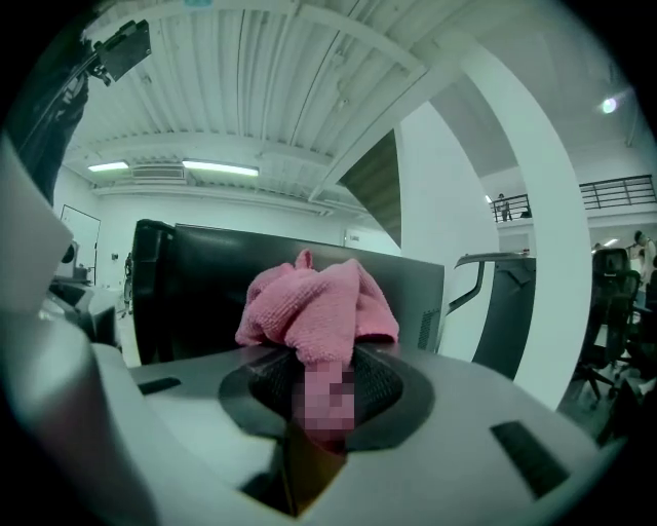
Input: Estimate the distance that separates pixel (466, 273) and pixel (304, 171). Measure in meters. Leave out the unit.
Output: 2.7
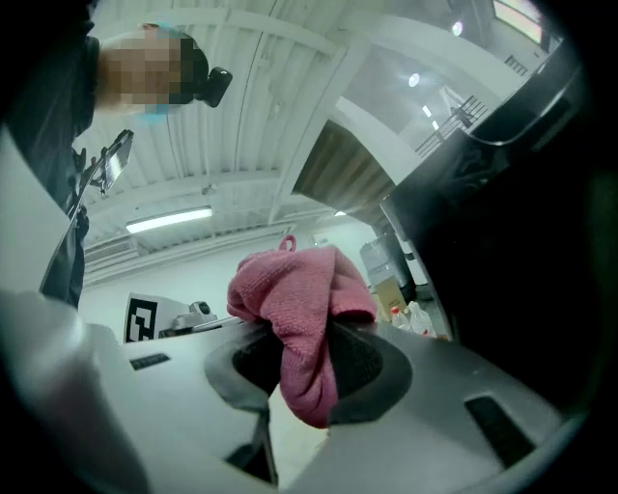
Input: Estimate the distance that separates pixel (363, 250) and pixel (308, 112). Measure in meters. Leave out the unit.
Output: 2.1
